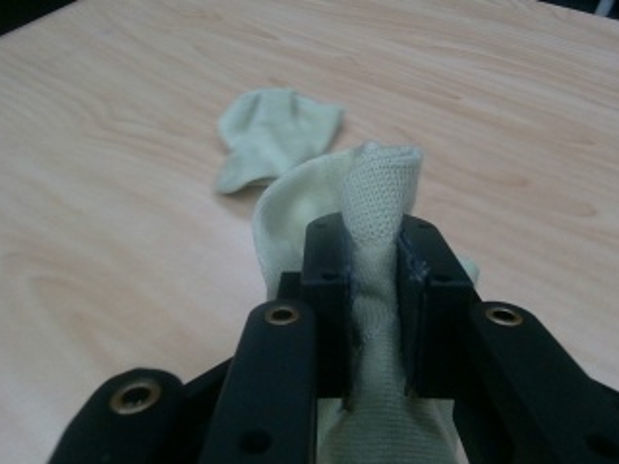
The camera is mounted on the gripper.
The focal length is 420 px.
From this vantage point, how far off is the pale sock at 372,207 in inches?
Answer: 3.8
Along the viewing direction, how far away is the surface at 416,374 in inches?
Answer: 3.1
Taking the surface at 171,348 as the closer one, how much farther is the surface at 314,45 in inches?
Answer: 6.5
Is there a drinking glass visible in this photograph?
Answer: No, there is no drinking glass visible.
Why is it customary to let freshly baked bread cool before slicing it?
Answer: Cooling allows the crumb to set, so that the bread slices cleanly rather than becoming gummy.
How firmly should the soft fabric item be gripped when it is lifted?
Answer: Gently but securely, without stretching it.
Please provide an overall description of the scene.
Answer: A black two-jawed gripper holds a pale greenish-grey piece of knitted fabric resembling a sock. Behind it, a similar pale fabric item lies on a light surface with a wood-grain pattern.
